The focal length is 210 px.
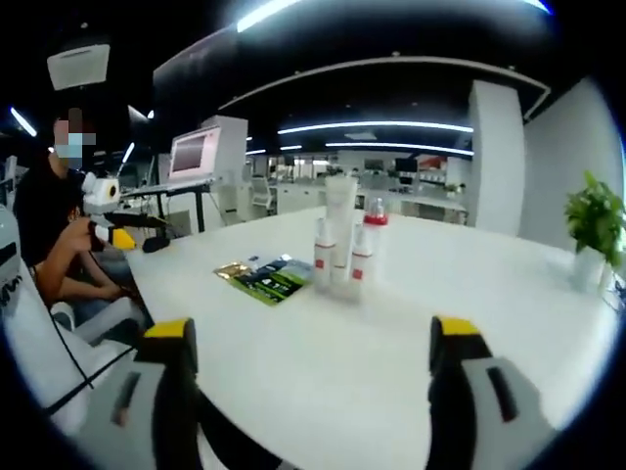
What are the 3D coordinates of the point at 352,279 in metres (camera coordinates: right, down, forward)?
(0.060, 0.068, 0.296)

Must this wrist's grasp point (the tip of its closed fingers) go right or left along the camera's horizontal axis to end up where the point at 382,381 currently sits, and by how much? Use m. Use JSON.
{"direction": "right", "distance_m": 0.065}

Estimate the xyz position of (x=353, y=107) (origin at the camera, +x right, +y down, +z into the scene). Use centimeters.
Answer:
(89.6, -273.9, 381.1)

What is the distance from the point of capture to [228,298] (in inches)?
12.22

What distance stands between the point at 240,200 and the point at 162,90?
111.43 inches

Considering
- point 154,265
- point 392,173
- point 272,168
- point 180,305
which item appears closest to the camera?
point 180,305

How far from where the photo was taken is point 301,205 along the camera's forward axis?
3.12 metres

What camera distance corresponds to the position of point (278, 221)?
85.0cm

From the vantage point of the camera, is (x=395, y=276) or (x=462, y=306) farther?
(x=395, y=276)

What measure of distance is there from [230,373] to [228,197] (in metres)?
4.96

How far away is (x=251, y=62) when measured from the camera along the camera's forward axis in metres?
2.17

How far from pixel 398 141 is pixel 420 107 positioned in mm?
1775

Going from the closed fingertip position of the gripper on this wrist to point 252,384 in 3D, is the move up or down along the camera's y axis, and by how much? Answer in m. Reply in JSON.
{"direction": "down", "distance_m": 0.101}

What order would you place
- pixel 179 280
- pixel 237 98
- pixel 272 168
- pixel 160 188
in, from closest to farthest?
1. pixel 179 280
2. pixel 160 188
3. pixel 237 98
4. pixel 272 168

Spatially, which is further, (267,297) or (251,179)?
(251,179)

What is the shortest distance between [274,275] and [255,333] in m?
0.16

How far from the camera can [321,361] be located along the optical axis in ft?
0.67

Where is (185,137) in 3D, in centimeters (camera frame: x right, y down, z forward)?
(-62.3, -47.0, 79.1)

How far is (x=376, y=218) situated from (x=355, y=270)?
0.09 metres

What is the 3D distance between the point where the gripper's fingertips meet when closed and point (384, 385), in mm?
131

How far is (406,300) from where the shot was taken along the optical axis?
0.32m

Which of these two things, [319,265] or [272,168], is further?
[272,168]

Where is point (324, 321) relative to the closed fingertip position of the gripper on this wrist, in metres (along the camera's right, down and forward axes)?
(0.006, 0.071, 0.150)

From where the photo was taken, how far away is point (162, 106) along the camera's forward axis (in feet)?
9.07

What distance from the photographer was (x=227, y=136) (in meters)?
4.37

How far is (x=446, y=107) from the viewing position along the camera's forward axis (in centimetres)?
266.2

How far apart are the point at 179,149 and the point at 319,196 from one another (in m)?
2.27
